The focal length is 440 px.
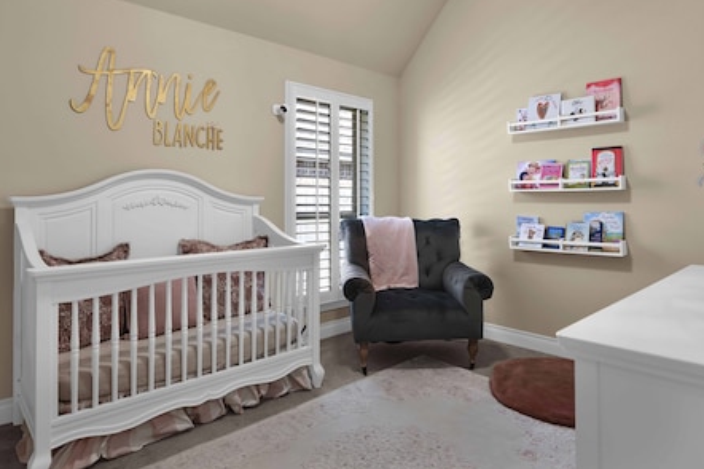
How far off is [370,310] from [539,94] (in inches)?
76.2

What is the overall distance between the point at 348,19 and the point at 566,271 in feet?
8.13

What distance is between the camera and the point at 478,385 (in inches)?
102

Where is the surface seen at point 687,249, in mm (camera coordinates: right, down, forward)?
(1953, 86, 2506)

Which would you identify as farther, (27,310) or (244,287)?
(244,287)

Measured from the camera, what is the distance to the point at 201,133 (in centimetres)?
293

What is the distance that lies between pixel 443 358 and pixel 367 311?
0.71m

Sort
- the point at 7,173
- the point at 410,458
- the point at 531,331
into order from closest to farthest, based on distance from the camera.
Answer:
the point at 410,458 < the point at 7,173 < the point at 531,331

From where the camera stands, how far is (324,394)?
8.33ft

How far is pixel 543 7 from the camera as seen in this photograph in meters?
3.03

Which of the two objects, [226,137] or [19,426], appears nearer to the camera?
[19,426]

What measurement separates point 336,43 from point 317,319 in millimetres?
2201

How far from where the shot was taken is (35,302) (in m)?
1.76

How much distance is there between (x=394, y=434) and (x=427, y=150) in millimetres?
2508

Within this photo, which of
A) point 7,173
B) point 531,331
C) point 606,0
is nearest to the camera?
point 7,173

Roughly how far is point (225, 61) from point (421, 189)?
6.35 ft

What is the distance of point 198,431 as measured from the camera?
2192 mm

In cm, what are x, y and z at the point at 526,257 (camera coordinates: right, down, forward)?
(130, 17, 324)

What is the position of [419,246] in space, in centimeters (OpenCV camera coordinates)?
(53, 9, 340)

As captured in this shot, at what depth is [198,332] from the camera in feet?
7.20

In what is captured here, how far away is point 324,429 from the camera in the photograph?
2.15 metres

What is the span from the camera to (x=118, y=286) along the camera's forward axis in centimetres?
196

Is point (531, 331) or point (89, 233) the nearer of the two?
point (89, 233)
